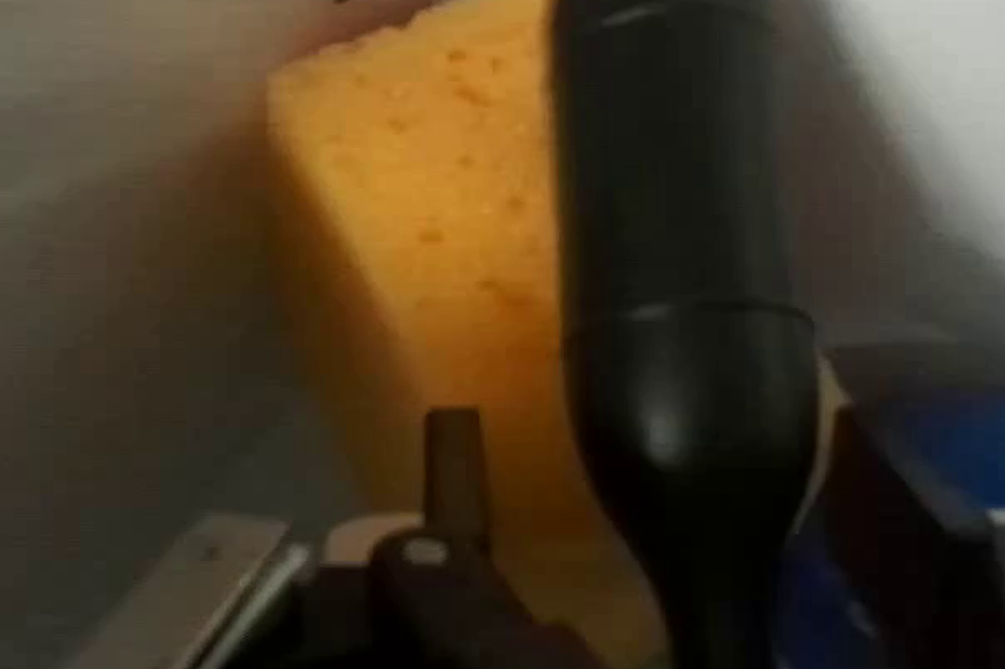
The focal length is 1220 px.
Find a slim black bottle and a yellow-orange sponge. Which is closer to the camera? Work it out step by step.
Slim black bottle: pixel (679, 160), depth: about 16.0 cm
Yellow-orange sponge: pixel (430, 195), depth: about 18.3 cm
Depths: 16.0 < 18.3
Closer: slim black bottle
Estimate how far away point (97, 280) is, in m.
0.184
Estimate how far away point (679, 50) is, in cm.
16.6
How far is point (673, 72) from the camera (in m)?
0.165
